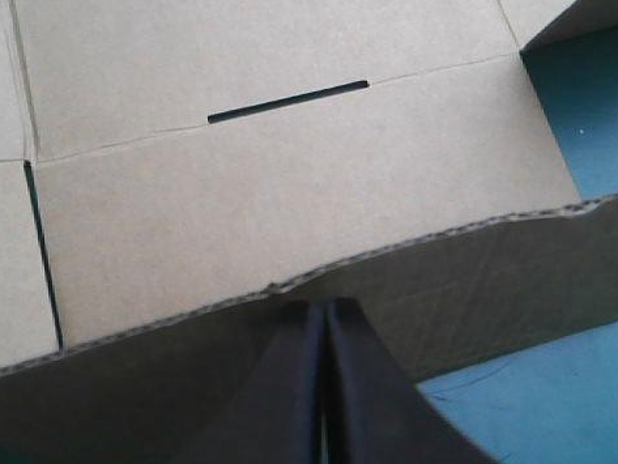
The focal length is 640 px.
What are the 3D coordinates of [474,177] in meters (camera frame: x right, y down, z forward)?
(0.058, -0.019, 0.224)

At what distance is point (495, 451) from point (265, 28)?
16.1 centimetres

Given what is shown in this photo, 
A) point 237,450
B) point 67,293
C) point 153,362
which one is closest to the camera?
point 237,450

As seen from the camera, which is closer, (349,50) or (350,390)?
(350,390)

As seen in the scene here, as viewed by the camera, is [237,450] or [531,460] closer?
[237,450]

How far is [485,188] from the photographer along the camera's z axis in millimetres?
224

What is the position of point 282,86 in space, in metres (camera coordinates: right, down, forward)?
(-0.009, -0.052, 0.226)

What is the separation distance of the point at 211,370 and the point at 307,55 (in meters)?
0.135

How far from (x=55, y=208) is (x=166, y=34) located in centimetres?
7.2

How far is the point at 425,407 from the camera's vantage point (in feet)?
0.272

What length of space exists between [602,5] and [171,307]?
0.172 meters

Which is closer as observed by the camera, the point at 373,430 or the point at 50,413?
the point at 373,430

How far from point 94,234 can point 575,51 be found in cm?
18.5

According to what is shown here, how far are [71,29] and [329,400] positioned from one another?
0.178m

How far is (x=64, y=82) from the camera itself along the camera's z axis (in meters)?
0.220

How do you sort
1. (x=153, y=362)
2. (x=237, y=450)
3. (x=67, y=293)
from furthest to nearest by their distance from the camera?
(x=67, y=293)
(x=153, y=362)
(x=237, y=450)

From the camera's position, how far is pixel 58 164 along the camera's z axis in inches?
8.40

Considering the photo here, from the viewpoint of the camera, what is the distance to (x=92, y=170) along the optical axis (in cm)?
21.4

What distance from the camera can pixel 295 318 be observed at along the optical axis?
10.8cm

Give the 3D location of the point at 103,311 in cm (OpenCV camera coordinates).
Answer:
(-6.3, 2.4, 20.4)

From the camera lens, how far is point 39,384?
115 mm

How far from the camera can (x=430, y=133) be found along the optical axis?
0.744ft

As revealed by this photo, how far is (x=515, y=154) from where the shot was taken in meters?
0.228
